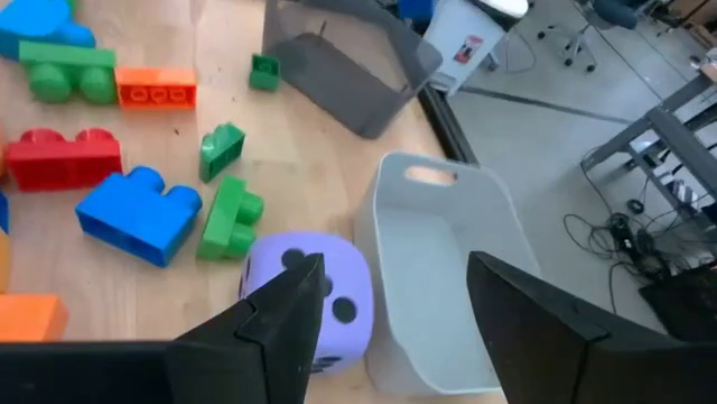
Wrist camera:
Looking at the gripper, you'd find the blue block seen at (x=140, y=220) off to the left in this shot.
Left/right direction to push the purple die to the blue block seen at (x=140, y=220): left.
